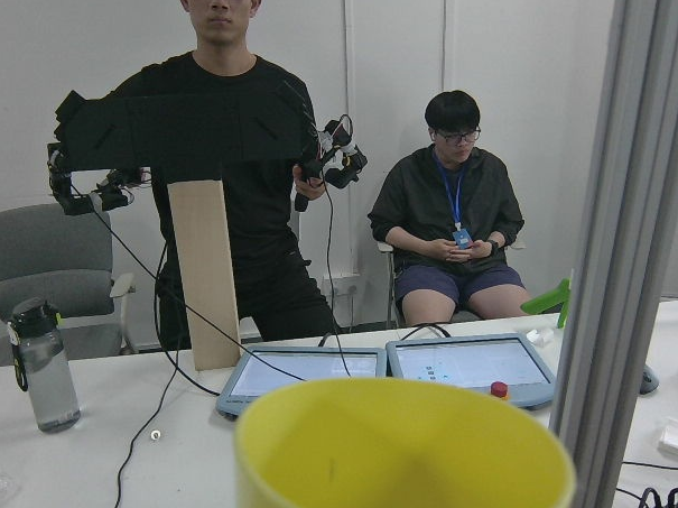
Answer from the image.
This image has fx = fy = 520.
Looking at this photo, is the spot at (x=212, y=10) or the spot at (x=565, y=35) farther from where the picture was taken? The spot at (x=565, y=35).
Of the spot at (x=435, y=462) and the spot at (x=197, y=291), which lies nearer to the camera? The spot at (x=435, y=462).
Of the spot at (x=298, y=131) and the spot at (x=497, y=122), which has the smaller depth? The spot at (x=298, y=131).
Could you tell me how far apart the spot at (x=212, y=10) and the spot at (x=435, y=462) really are? 1225 millimeters.
Tell me the distance from the camera to the spot at (x=270, y=24). 2077 millimeters.
Distance between the spot at (x=298, y=131) and the spot at (x=270, y=24) please 1325 millimeters.
What is the distance between the spot at (x=197, y=291) and the spot at (x=497, y=122), measured point to point? 1806 millimeters.
